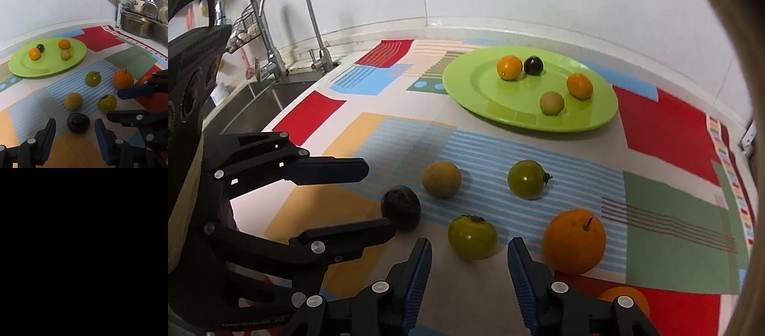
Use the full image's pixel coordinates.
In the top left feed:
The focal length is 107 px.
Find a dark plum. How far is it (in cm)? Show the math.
Location: (77, 122)
Edge pixels: (67, 120), (89, 126)
Span in the image = sqrt((89 - 67)^2 + (126 - 120)^2) = 23 px
Actual span ≈ 3.0 cm
Distance from the camera = focal length * actual span / span in the image = 107 * 3.0 / 23 = 14.0 cm
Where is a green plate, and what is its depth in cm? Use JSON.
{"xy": [48, 69], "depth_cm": 22.3}
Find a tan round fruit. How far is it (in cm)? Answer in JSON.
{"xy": [73, 101], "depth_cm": 15.3}
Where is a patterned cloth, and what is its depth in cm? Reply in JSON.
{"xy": [3, 128], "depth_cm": 14.3}
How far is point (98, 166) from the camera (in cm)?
10.8
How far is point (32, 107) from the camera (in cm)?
17.1
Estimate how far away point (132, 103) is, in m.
0.169
